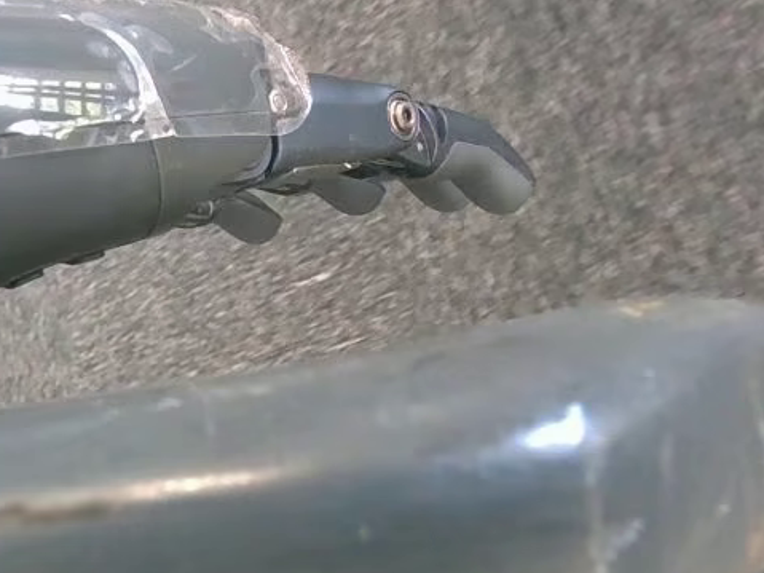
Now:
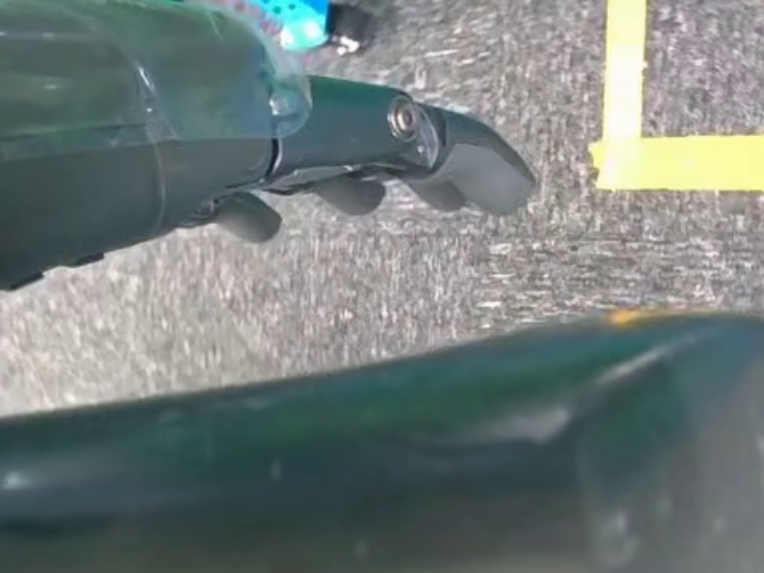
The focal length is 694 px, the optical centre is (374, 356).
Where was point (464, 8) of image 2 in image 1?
out of view
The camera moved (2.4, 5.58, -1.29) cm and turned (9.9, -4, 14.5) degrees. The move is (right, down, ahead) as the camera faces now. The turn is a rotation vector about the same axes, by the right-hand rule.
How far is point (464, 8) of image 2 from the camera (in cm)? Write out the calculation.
In image 1: out of view, so can't triangulate
Depth ≈ 68.7 cm
